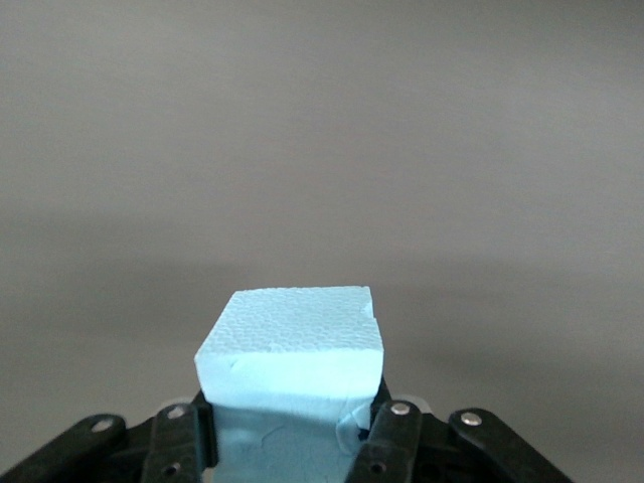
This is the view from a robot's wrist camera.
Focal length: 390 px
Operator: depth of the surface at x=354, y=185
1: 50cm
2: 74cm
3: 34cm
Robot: 3
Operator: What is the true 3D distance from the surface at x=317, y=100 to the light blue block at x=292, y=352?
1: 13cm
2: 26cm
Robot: 2
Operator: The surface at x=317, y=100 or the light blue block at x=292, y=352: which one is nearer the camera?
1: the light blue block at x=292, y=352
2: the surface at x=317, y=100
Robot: 1
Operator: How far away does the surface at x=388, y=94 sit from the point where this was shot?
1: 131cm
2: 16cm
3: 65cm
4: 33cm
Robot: 4
